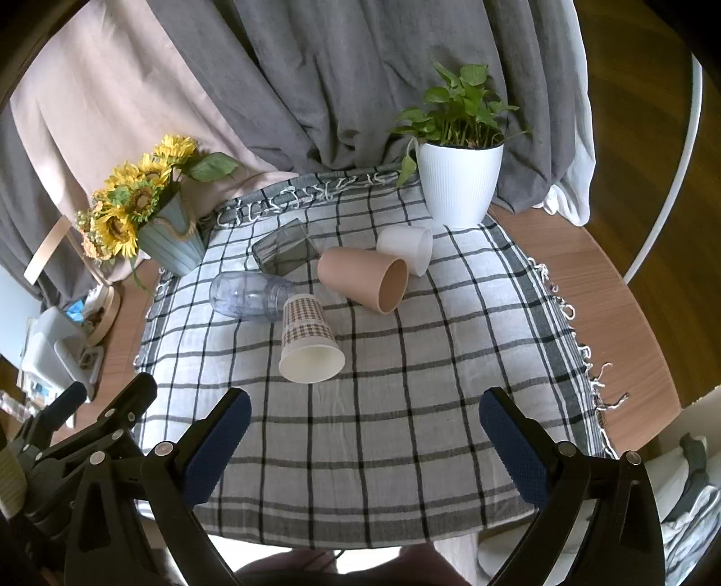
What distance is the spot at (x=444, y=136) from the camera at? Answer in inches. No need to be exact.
approx. 13 inches
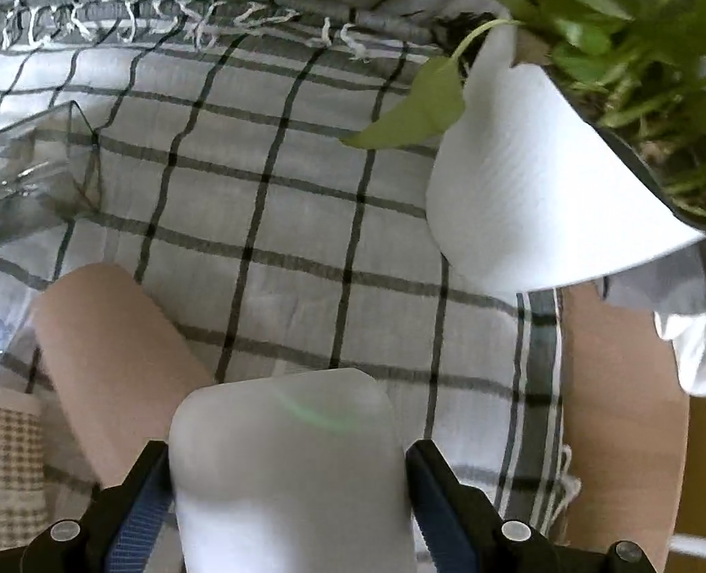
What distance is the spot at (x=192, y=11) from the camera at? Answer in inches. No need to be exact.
approx. 10 inches
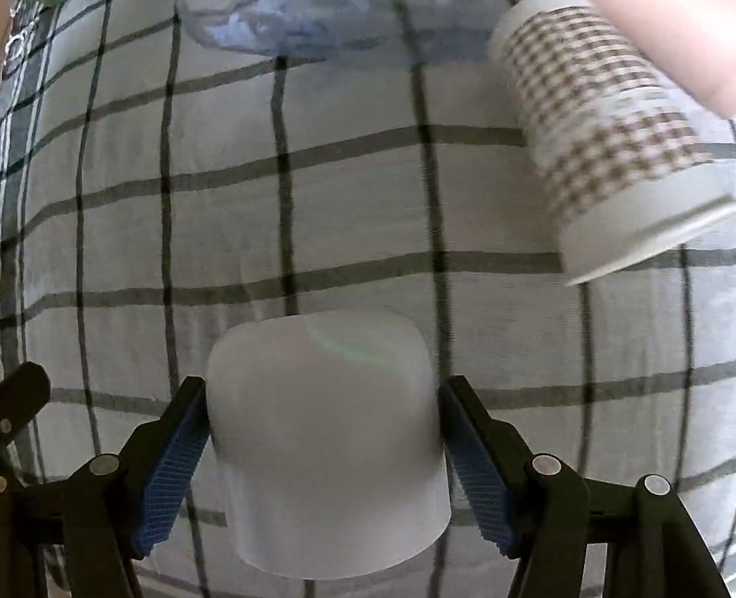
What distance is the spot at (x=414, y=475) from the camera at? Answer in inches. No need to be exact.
approx. 4 inches
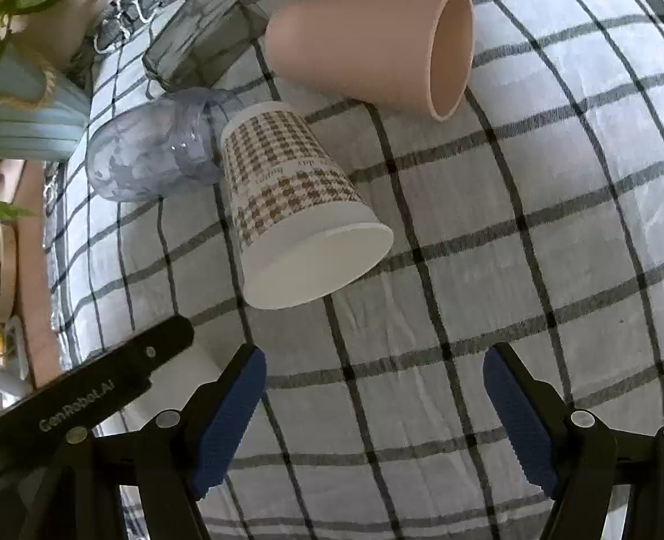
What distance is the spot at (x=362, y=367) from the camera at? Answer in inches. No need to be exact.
approx. 7 inches
